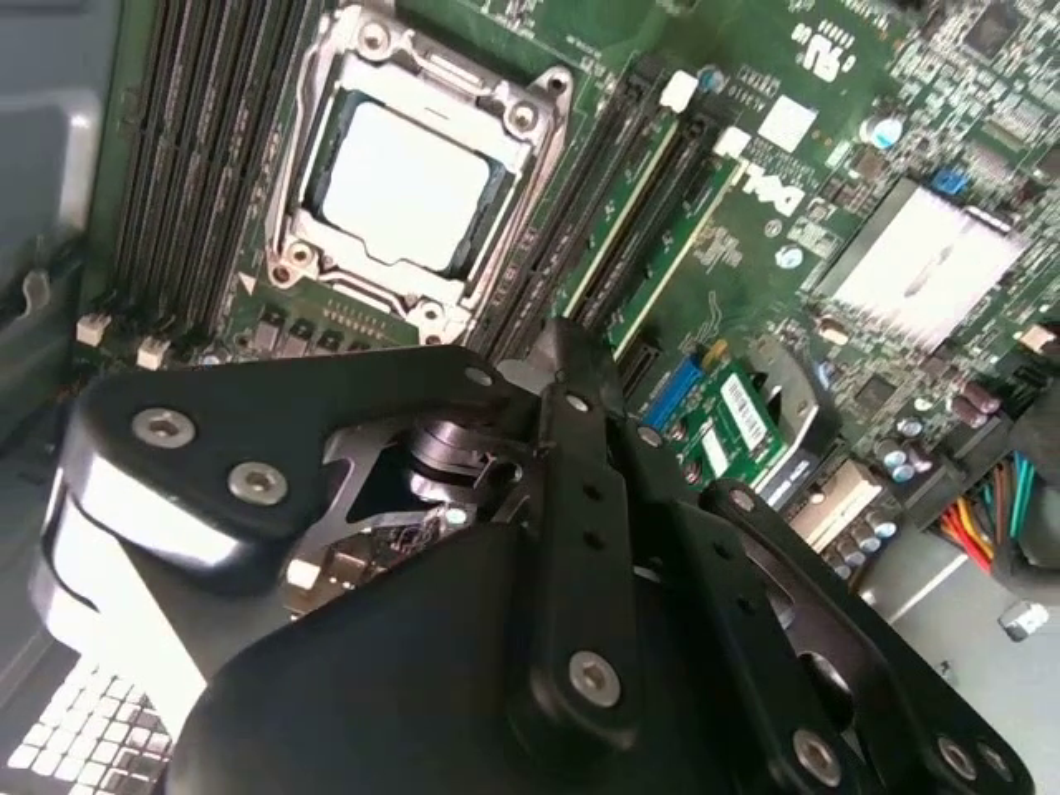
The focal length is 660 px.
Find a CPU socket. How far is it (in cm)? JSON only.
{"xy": [421, 158], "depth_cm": 19.5}
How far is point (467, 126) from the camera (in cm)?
19.2
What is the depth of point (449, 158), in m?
0.195
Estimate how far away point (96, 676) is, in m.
0.206
